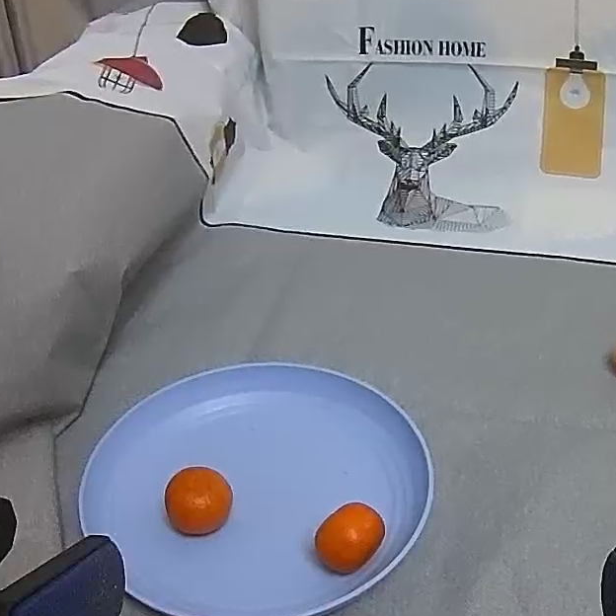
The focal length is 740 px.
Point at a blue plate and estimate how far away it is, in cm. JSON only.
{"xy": [301, 440], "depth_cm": 44.8}
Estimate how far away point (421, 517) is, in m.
0.374
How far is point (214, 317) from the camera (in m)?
0.566
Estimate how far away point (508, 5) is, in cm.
64.8
